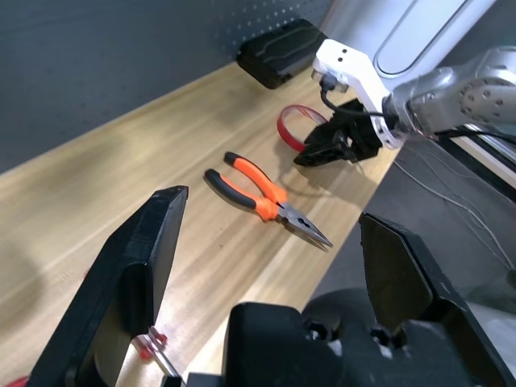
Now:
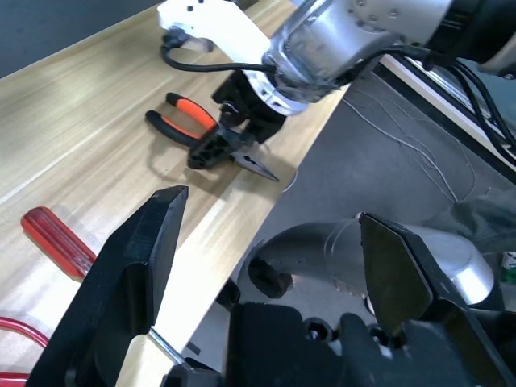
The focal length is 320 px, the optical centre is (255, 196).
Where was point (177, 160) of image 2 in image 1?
[232, 218]
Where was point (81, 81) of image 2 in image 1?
[149, 138]
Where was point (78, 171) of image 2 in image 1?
hidden
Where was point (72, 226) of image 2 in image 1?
hidden
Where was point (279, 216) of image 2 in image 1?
hidden
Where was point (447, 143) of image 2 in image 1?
[497, 202]
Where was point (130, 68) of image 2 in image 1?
[192, 127]
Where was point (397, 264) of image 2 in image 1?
on the gripper
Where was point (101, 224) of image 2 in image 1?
hidden
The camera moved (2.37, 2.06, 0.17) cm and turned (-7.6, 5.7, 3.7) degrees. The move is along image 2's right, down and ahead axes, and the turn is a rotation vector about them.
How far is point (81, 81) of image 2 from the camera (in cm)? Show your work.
Match in image 1: (149, 138)
Lens distortion: small
Corrected for the turn = (149, 138) rotated by (7.6, -5.7, -3.7) degrees = (103, 98)
Parallax in x = 103 - 81 = 22 px
Pixels from centre = 103 - 255 = -152 px
Depth = (focal length * move right - pixels from centre * move ahead) / parallax = (320 * 2.37 - (-152) * 0.17) / 22 = (758.4 - (-25.84)) / 22 = 784.24 / 22 = 35.6 cm
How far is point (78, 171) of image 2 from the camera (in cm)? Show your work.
Match in image 1: hidden, so can't triangulate
Depth: about 30.8 cm
